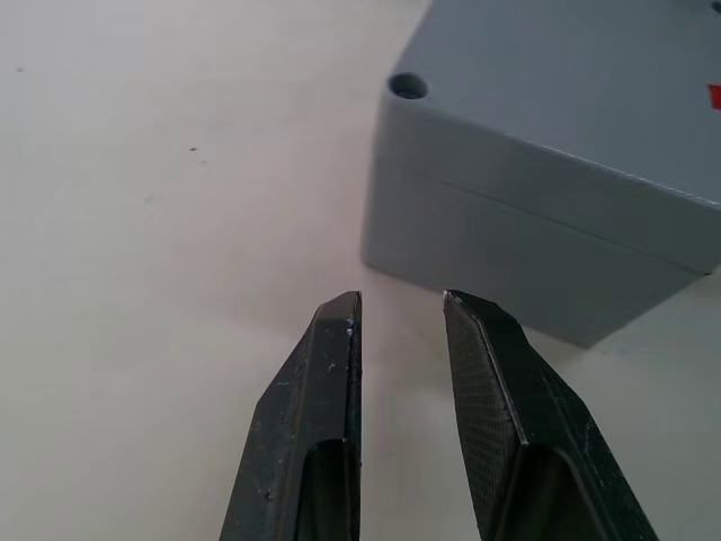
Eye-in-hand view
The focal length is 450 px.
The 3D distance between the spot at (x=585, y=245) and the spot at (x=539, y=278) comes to sixteen millimetres.
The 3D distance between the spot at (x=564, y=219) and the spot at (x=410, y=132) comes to thirty-seven millimetres.
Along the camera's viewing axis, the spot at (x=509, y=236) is one hundred one millimetres out.
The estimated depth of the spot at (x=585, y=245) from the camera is ninety-six millimetres.
